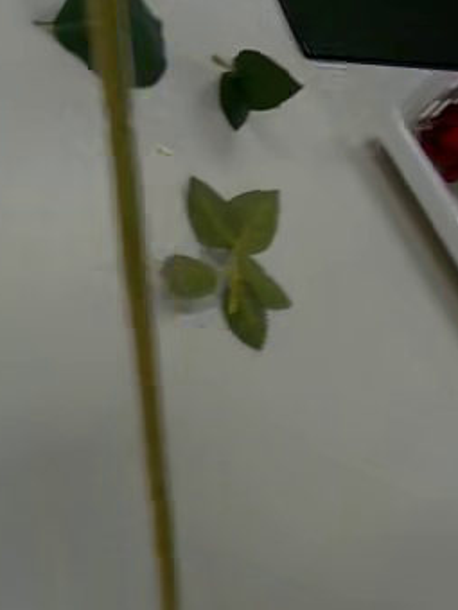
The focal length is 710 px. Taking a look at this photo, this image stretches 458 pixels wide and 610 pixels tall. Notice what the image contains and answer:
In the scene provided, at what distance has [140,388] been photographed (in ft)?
1.241

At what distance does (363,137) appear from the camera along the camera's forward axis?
0.667 metres

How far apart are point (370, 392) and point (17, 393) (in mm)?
263

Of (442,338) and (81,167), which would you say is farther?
(442,338)

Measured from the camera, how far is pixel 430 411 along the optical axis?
0.537 m

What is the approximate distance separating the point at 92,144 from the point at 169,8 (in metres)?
0.183

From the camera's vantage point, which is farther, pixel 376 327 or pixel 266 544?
pixel 376 327

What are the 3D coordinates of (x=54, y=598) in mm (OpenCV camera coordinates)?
(-79, 133, 304)

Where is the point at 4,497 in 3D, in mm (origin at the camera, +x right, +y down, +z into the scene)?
(-103, 89, 313)

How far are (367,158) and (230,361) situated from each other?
11.73 inches

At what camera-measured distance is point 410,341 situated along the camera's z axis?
0.562 metres

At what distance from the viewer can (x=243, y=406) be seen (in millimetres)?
426

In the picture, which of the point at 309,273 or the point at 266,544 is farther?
the point at 309,273

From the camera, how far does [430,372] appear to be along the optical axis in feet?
1.837

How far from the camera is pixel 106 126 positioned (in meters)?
0.460

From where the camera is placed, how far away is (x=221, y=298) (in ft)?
1.497

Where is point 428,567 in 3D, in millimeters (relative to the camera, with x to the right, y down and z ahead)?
(133, 175, 457)

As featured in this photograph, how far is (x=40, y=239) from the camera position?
1.294 ft

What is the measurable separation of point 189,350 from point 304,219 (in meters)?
0.179

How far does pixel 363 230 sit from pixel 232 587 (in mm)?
334

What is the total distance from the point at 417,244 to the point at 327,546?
317 millimetres
